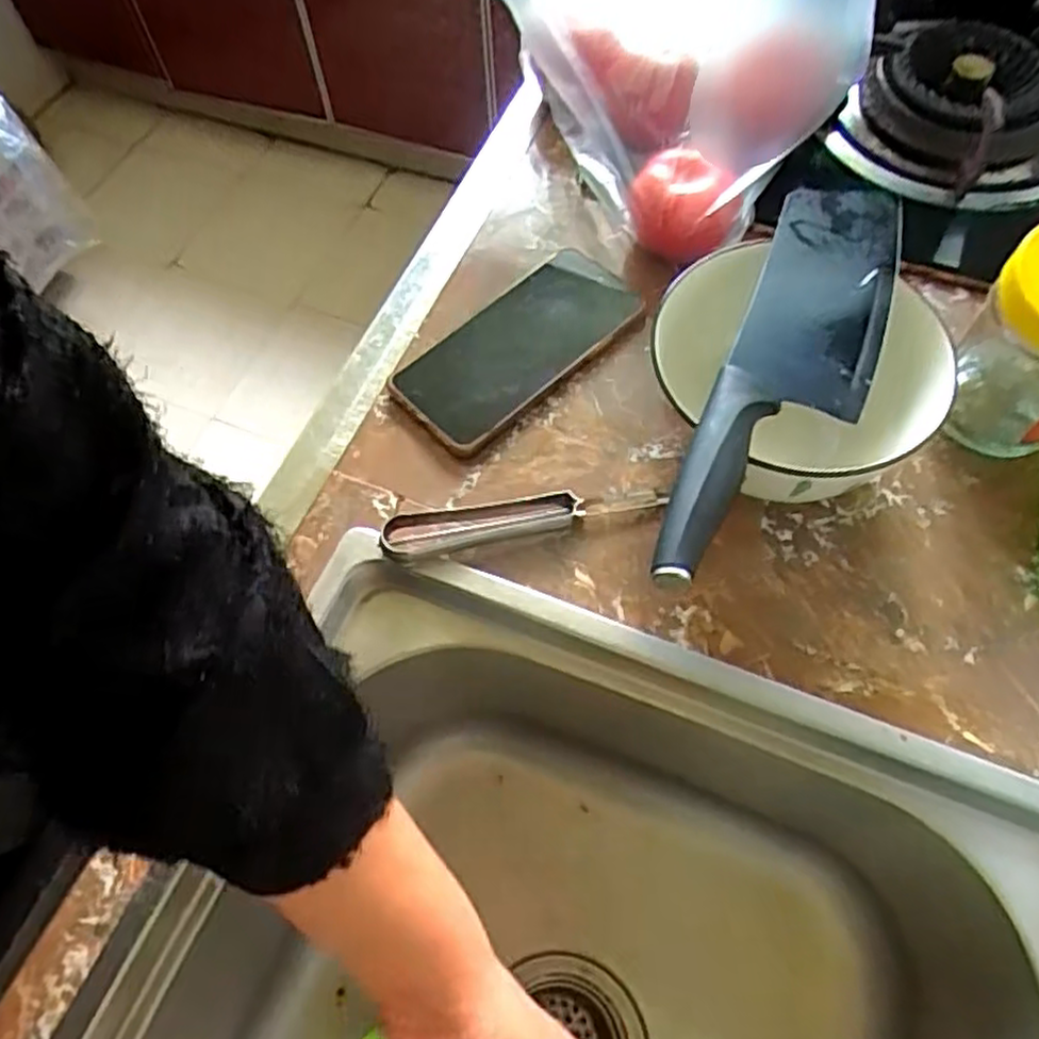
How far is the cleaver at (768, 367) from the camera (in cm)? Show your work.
Endpoints: (842, 191), (688, 581)
Physical span ≈ 20.4 cm
Apparent span = √((842 − 688)² + (581 − 191)²) = 419 px
Focal length ≈ 780 px
Depth = focal length × physical span / apparent span = 780 × 20.4 / 419 = 38.0 cm
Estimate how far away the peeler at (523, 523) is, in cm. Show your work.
Endpoints: (378, 541), (668, 499)
Physical span ≈ 16.5 cm
Apparent span = √((668 − 378)² + (541 − 499)²) = 293 px
Depth = focal length × physical span / apparent span = 780 × 16.5 / 293 = 43.9 cm
